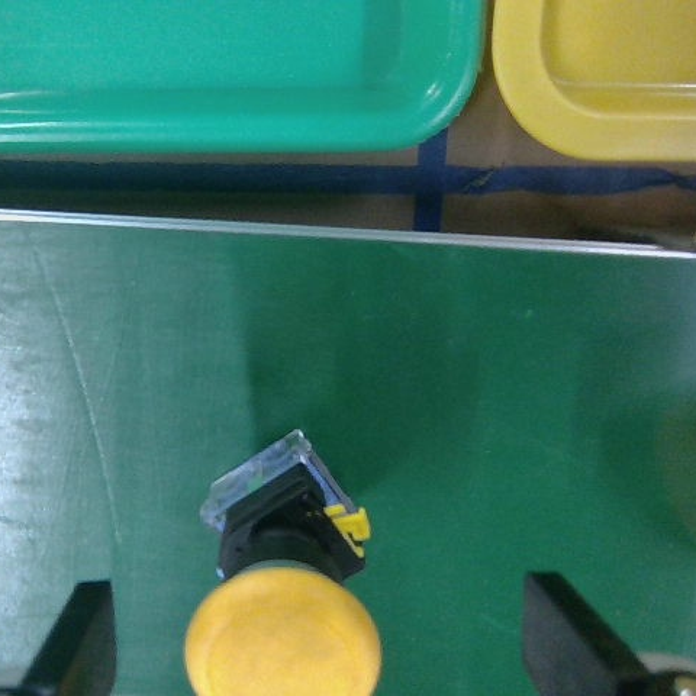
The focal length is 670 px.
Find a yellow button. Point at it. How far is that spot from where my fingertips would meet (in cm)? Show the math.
Where the fingertips would meet: at (313, 591), depth ≈ 16.0 cm
Yellow button: at (282, 631), depth ≈ 13.7 cm
Forward = object depth − fingertip depth = 13.7 − 16.0 = -2.3 cm
Right of the fingertips ≈ -0.8 cm
Down from the fingertips ≈ 0.0 cm
Distance = √(forward² + right² + down²) = √((-2.3)² + (-0.8)² + 0.0²) = 2.4 cm
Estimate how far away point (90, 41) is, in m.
0.227
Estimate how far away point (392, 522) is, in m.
0.200
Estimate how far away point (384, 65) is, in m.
0.226
